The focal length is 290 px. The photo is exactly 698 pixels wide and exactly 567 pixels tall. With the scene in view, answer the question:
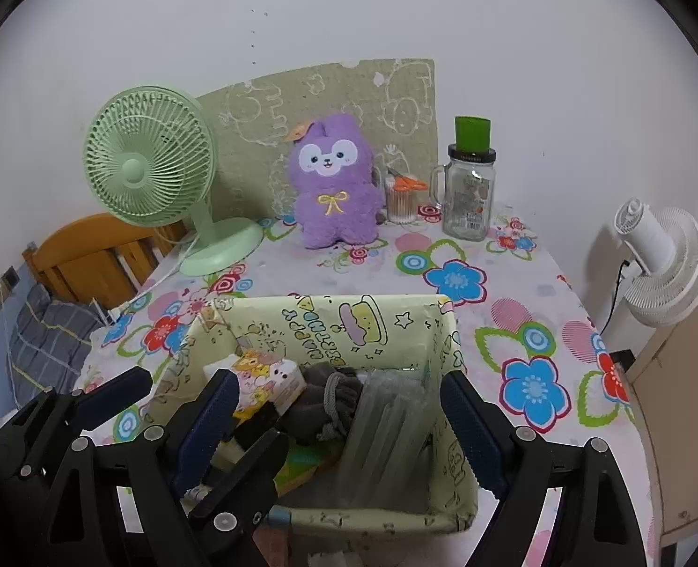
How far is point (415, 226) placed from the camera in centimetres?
47.0

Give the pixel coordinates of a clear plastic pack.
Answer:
(388, 425)

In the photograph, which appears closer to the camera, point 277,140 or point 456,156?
point 456,156

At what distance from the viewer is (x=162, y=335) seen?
1.102 feet

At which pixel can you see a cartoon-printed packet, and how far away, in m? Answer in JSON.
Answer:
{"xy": [267, 378], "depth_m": 0.167}

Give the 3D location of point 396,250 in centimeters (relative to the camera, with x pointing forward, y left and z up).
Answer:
(42.0, -7.0, 4.8)

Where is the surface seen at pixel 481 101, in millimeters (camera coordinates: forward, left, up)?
(396, -236, 323)

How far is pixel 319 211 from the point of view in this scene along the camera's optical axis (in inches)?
16.33

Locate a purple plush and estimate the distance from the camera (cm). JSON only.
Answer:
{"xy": [332, 186], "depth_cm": 40.5}

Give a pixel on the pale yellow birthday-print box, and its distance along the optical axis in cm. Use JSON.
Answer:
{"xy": [341, 303], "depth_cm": 20.7}

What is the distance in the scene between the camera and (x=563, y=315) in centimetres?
28.2

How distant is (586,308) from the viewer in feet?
2.179

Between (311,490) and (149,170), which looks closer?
(311,490)

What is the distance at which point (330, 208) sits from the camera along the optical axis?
412 mm

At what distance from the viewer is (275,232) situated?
20.15 inches

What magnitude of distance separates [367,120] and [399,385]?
1.462ft

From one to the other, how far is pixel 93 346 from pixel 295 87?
0.673 metres

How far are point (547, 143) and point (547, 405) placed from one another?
488 mm

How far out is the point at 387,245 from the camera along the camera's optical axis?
1.425 ft

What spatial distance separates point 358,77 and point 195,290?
440 mm

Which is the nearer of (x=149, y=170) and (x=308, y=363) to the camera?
(x=308, y=363)
